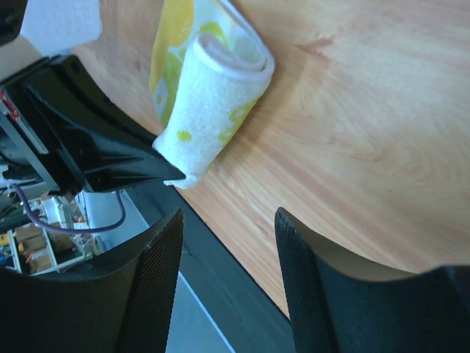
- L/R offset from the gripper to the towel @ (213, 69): Left: 0.9 cm.
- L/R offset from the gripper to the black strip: Right: 2.1 cm.
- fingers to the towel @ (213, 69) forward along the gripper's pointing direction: 6.9 cm.
